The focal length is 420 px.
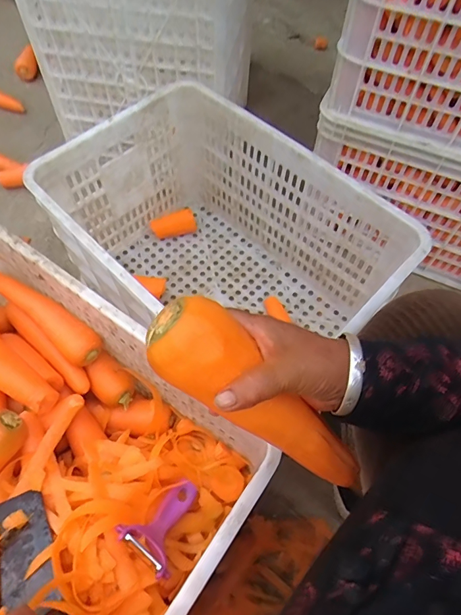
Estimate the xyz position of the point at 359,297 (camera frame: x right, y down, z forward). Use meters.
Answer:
(0.226, -0.017, 0.726)

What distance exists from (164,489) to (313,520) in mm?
260

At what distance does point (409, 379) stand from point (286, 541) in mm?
450

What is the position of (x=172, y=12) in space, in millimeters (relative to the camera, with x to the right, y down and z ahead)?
(-84, -424, 598)

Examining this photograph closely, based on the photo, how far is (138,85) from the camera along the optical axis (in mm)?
703

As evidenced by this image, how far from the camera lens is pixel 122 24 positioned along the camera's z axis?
62.3cm

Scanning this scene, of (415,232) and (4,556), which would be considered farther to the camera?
(415,232)

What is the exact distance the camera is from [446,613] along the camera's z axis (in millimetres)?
165

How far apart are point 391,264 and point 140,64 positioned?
508 mm

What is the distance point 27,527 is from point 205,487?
0.212 metres

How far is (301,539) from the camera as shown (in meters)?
0.616

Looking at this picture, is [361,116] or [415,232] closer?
[415,232]

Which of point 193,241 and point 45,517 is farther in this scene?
point 193,241

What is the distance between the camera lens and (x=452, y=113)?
0.544 meters

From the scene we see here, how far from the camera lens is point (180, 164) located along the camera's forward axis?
81.3 cm

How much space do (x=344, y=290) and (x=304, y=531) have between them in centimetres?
39.7

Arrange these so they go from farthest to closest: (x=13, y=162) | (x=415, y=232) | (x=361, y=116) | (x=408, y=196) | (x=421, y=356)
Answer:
1. (x=13, y=162)
2. (x=408, y=196)
3. (x=361, y=116)
4. (x=415, y=232)
5. (x=421, y=356)

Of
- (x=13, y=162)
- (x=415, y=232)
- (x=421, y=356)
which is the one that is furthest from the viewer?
(x=13, y=162)

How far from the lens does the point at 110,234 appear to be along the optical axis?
79.2 centimetres

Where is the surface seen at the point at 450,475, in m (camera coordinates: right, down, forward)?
(0.114, 0.087, 0.217)

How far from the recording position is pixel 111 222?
77.3 cm

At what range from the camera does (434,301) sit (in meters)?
0.375

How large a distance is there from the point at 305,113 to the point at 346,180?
434 millimetres
